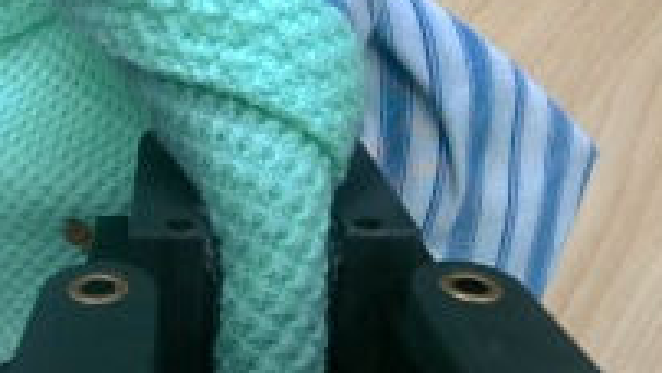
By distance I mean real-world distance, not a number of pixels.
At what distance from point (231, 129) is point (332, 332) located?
27 mm

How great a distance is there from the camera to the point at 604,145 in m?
0.357

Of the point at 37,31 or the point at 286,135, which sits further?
the point at 37,31

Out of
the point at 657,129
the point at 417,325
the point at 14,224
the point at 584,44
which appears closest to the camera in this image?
the point at 417,325

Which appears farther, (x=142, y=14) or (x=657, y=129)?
(x=657, y=129)

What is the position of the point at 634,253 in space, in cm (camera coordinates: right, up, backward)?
(12.3, -2.8, -32.4)

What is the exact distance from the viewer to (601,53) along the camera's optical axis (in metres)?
0.392

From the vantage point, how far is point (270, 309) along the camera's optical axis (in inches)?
3.27

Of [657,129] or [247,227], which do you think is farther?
[657,129]

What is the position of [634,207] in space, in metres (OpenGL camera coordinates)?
(0.128, -0.009, -0.338)

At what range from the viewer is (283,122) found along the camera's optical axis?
87mm

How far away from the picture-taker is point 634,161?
13.87 inches

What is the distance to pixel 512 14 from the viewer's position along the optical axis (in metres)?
0.405

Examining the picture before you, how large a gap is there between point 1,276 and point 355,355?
69mm

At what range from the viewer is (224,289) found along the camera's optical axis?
8.4cm

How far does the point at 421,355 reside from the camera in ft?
0.246

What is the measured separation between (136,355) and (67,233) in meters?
0.061

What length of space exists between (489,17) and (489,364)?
0.358 m

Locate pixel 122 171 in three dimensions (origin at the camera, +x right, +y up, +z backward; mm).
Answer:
(-35, 3, -117)

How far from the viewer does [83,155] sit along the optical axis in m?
0.117

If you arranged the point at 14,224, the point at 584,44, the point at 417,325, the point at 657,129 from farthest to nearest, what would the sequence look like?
the point at 584,44
the point at 657,129
the point at 14,224
the point at 417,325

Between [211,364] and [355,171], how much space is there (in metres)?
0.033
